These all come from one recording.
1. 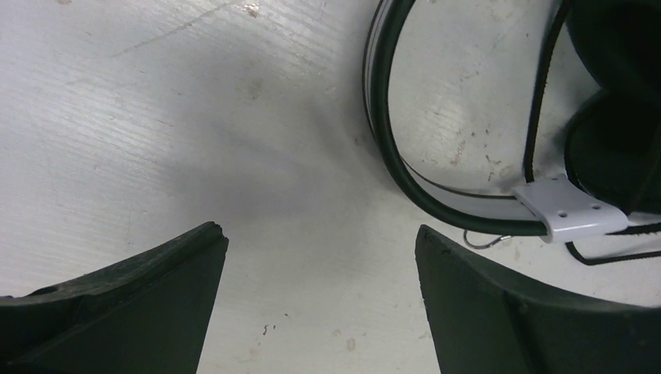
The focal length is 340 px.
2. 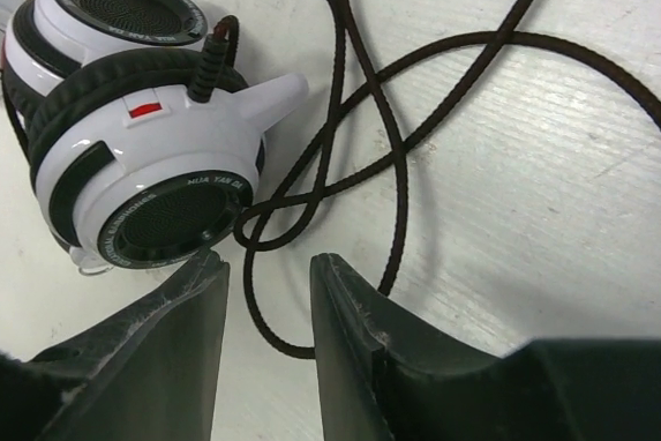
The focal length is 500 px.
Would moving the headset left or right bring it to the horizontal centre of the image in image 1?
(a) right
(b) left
(b)
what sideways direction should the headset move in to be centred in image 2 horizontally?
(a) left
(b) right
(b)
